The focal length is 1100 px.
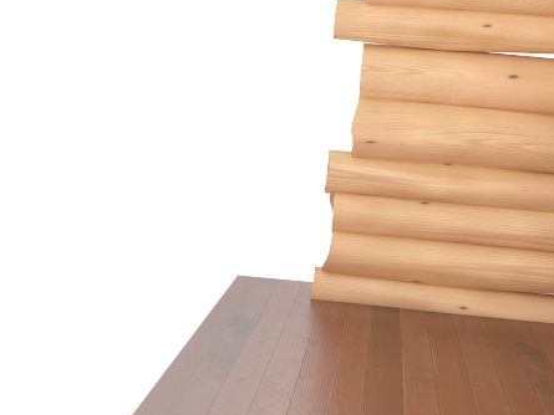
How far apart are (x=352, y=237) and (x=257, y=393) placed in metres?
2.56

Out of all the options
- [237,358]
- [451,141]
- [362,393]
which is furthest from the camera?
[451,141]

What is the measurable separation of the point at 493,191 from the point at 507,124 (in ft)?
1.68

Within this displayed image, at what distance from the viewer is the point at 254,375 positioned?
6.34 meters

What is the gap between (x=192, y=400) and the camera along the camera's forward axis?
19.1ft

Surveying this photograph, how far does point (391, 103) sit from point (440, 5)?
82 cm

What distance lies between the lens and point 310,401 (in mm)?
5930

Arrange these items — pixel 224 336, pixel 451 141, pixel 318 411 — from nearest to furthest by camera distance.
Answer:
pixel 318 411 → pixel 224 336 → pixel 451 141

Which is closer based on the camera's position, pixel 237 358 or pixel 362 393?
pixel 362 393

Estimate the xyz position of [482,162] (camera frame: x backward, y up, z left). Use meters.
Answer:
(-8.20, 0.34, -1.54)

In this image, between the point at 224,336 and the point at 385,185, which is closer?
the point at 224,336

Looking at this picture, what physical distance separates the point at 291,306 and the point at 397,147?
1.41 meters

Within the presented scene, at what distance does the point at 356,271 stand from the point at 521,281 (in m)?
1.23

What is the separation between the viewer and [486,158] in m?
8.16

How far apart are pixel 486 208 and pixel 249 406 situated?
319 cm

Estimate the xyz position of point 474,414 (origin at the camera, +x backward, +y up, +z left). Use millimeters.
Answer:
(-5911, -1091, -1049)

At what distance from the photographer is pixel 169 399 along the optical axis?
5808 mm

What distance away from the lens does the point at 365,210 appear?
27.3ft

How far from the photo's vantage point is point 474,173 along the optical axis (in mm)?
8222

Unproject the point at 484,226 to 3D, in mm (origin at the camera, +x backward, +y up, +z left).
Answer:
(-8244, -145, -1558)

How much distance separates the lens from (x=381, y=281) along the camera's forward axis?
842cm

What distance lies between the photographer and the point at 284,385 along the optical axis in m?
6.19

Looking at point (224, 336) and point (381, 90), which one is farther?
point (381, 90)
